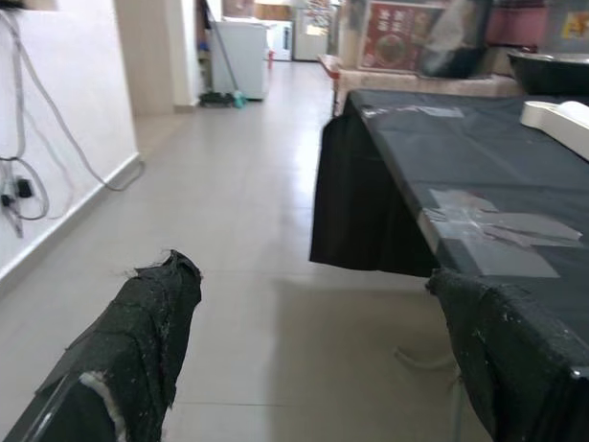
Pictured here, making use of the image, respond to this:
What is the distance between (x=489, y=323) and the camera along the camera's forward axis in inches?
3.12

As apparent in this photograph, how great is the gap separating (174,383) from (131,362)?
0.065 ft

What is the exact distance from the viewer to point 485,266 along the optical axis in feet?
0.920

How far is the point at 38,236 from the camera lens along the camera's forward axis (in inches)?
54.62

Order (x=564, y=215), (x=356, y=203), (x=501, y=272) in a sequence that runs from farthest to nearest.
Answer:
(x=356, y=203), (x=564, y=215), (x=501, y=272)

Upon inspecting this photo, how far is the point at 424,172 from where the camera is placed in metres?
0.446

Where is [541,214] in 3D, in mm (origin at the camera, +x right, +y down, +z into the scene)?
(229, -6, 358)

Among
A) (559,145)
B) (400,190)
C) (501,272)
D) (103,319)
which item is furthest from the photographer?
(559,145)

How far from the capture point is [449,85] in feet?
3.895

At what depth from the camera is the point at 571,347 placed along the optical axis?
0.064m

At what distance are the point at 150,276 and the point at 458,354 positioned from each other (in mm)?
74

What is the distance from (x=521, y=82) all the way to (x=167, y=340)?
1178mm

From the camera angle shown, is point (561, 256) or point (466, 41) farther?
point (466, 41)

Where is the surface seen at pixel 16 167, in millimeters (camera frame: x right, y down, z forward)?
(-901, -174, 1262)

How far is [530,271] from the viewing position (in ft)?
0.903

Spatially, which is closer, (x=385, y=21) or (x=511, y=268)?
(x=511, y=268)

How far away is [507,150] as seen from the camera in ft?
1.733

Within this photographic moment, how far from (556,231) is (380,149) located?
10.66 inches

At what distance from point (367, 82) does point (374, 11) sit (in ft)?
0.653

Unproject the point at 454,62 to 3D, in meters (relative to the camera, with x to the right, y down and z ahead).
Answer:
(0.483, -0.478, 1.169)

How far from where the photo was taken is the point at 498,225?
0.335 metres

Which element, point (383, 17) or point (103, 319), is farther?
point (383, 17)

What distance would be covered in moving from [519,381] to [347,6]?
129.9cm
